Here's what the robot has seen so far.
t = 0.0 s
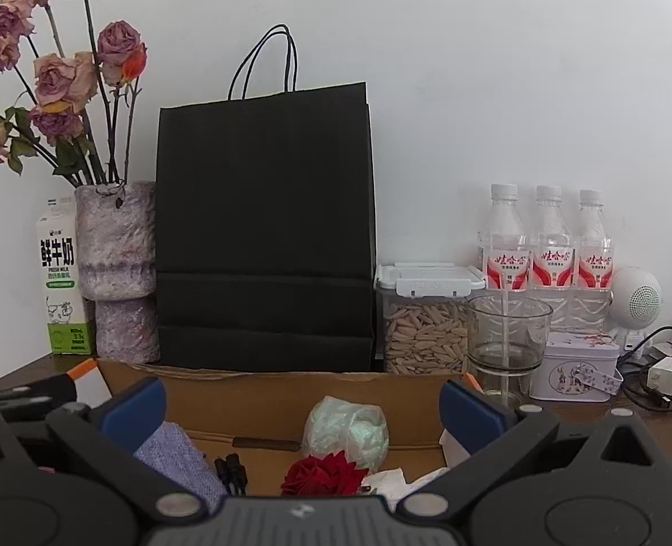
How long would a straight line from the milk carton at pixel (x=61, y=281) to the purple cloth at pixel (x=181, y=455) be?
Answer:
15.5 inches
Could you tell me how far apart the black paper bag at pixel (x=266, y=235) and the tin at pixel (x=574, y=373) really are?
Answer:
14.4 inches
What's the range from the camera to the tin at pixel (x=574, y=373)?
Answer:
15.4 inches
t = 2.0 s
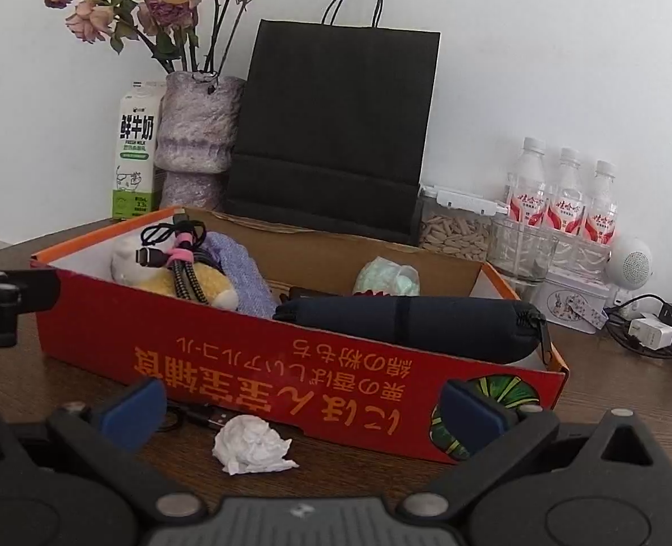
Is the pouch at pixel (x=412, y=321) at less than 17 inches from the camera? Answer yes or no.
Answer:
yes
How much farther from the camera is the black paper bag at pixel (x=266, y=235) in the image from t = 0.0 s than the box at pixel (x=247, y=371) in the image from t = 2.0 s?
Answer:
9.2 inches
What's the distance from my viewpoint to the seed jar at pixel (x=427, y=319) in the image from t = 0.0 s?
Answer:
17.1 inches
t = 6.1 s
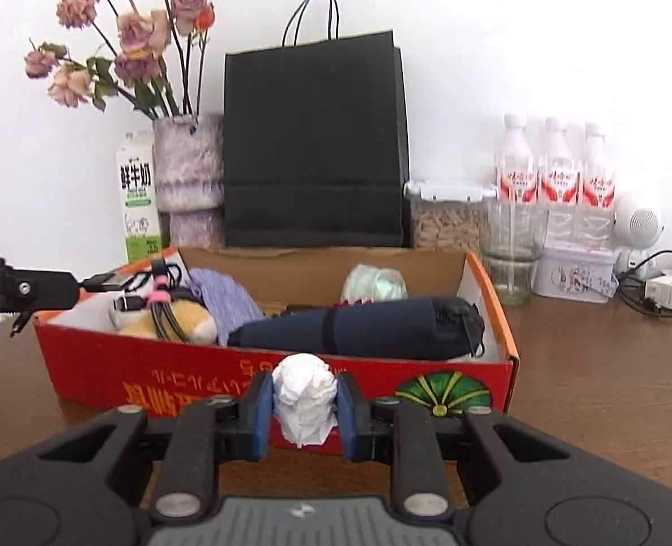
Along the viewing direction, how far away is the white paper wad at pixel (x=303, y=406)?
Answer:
5.0 inches
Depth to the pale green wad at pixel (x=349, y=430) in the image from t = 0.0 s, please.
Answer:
10.9 inches
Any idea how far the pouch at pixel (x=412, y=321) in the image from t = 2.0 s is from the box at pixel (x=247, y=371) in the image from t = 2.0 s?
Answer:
3.5 inches
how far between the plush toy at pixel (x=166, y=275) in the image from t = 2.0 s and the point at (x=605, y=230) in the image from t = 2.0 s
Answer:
22.8 inches
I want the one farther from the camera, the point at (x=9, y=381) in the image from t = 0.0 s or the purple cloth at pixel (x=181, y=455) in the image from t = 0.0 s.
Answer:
the point at (x=9, y=381) in the image from t = 0.0 s
